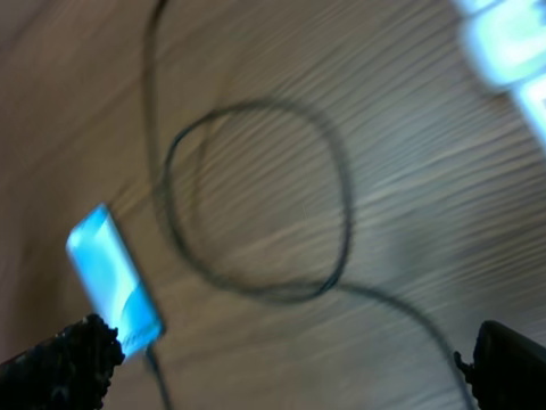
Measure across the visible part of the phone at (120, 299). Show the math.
True size ≈ 15.9 cm
Edges: (83, 220), (144, 348)
Size in the image = √((144 - 83)² + (348 - 220)²) = 142 px
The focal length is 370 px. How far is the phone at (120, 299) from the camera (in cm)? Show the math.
Distance = focal length · true size / size in the image = 370 · 15.9 / 142 = 41.4 cm
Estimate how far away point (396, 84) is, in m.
0.292
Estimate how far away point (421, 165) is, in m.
0.287
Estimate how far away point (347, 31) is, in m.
0.305
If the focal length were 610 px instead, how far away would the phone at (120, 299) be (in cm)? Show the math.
Distance = focal length · true size / size in the image = 610 · 15.9 / 142 = 68.3 cm
